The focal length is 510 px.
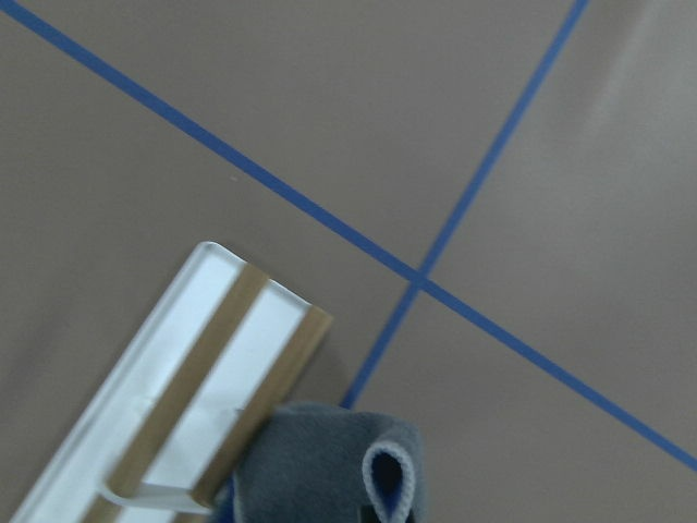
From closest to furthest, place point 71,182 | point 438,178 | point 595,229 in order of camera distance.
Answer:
point 71,182
point 438,178
point 595,229

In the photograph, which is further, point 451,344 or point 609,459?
point 609,459

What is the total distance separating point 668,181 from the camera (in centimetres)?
45.5

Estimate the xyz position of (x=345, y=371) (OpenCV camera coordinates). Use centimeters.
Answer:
(-0.3, 8.2, 39.1)

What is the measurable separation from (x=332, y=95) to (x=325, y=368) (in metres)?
0.208

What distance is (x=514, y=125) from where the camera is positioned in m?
0.419

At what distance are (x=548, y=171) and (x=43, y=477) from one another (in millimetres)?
446

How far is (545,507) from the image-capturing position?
432 mm

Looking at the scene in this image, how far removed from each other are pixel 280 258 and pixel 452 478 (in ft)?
0.744

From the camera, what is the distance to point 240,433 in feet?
0.875

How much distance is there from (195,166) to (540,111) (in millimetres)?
283

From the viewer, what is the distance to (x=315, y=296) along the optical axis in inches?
15.14

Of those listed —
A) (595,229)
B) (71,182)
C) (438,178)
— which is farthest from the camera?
(595,229)

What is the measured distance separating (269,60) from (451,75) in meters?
0.144

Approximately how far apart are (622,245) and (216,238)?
1.133 ft

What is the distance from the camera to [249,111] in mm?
371

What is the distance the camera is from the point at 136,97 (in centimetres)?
35.4

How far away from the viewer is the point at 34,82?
340 millimetres

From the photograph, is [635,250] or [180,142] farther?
[635,250]

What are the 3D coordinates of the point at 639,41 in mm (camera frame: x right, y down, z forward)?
(257, -197, 445)

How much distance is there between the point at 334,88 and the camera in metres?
0.385

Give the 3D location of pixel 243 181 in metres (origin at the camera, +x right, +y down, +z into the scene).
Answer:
(-0.077, -0.061, 0.371)
